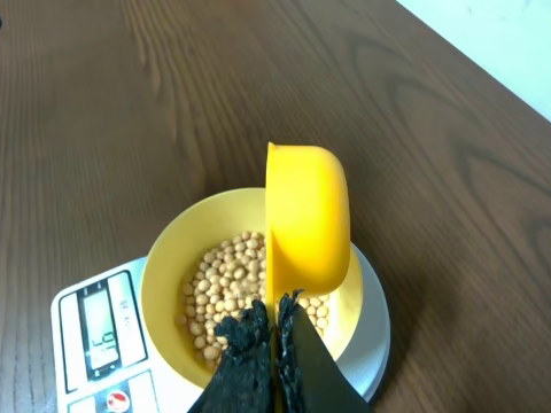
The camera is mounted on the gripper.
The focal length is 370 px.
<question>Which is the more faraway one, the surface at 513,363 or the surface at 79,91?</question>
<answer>the surface at 79,91</answer>
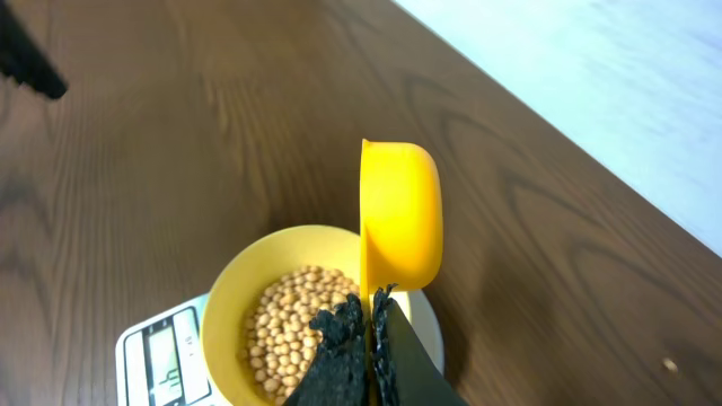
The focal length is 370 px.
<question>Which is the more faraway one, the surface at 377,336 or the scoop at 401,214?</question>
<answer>the scoop at 401,214</answer>
